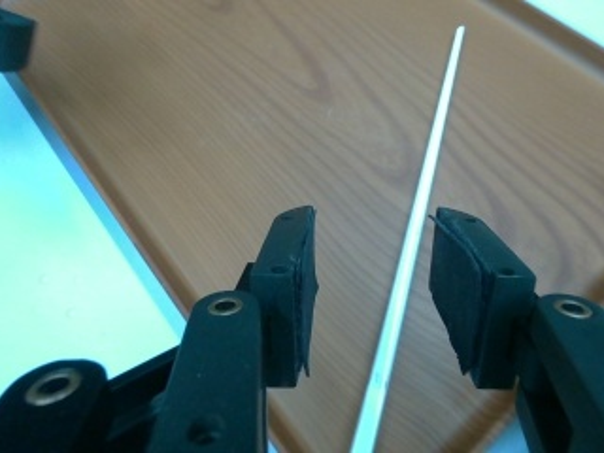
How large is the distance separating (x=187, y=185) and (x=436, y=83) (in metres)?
0.147

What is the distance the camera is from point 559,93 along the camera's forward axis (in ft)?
0.719

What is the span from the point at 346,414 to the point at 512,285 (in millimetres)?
103

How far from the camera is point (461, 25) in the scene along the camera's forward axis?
0.250m

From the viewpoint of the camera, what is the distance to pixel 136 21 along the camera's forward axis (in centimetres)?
26.6

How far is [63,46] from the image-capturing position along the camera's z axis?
258mm

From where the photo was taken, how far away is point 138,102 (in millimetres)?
233

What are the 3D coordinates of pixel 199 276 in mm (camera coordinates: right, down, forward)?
(-44, 22, 181)

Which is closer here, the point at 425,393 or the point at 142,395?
the point at 142,395

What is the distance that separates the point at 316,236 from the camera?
0.612 feet

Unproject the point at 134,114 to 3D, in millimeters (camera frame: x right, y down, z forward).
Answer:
(-89, -60, 229)

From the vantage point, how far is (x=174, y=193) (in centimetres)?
20.3

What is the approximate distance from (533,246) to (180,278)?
157 mm

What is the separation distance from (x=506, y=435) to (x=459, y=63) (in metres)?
0.196

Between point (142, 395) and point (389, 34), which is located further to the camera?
point (389, 34)

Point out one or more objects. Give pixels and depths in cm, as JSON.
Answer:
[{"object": "white chopstick", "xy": [416, 248], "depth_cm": 18.0}]

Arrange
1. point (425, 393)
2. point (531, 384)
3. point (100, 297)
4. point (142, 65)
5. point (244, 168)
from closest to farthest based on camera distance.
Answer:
1. point (531, 384)
2. point (425, 393)
3. point (100, 297)
4. point (244, 168)
5. point (142, 65)

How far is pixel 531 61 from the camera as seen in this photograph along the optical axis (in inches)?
9.13
